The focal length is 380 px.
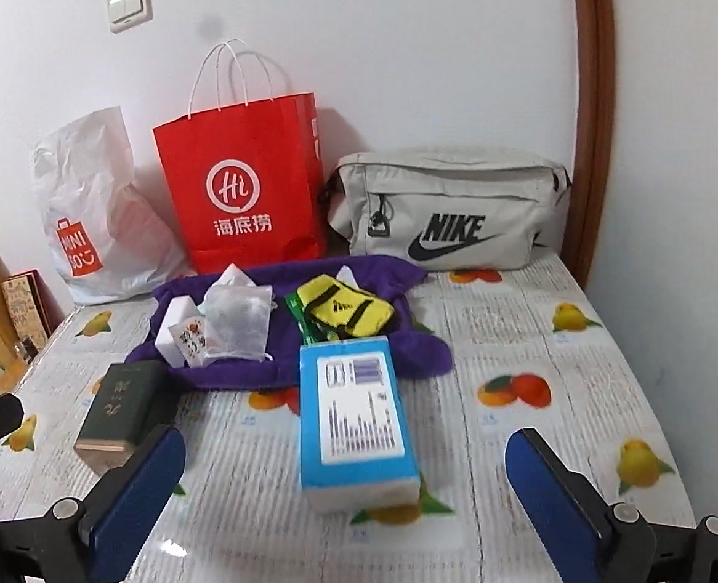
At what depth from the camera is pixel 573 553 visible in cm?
6.1

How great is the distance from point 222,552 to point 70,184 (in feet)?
1.767

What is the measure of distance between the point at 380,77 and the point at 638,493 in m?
0.662

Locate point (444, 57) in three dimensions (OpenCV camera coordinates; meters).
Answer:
(0.145, -0.392, 0.535)

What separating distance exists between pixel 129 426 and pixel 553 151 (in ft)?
2.529

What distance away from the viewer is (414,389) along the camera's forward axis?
15.47 inches

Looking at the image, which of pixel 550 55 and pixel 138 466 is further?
pixel 550 55

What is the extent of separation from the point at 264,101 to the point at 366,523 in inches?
20.41

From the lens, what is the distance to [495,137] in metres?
0.608

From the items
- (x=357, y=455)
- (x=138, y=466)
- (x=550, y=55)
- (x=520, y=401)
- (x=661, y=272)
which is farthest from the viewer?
(x=550, y=55)

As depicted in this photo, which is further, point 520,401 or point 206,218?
point 206,218

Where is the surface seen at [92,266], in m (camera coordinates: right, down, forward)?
(-0.432, -0.050, 0.505)

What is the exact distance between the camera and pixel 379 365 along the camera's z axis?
1.127ft

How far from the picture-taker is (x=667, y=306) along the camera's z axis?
441mm

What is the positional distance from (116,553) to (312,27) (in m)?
0.666

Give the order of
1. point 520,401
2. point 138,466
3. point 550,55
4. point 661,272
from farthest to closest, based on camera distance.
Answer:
point 550,55 → point 661,272 → point 520,401 → point 138,466

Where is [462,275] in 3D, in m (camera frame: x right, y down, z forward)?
(0.160, -0.026, 0.571)

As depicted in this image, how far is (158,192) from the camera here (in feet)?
2.129

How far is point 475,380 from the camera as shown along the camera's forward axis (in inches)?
15.55

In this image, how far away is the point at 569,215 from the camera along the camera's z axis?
0.672 metres

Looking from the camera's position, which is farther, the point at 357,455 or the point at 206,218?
the point at 206,218

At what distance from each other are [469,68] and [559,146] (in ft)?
0.739

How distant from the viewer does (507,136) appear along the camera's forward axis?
60.6 centimetres
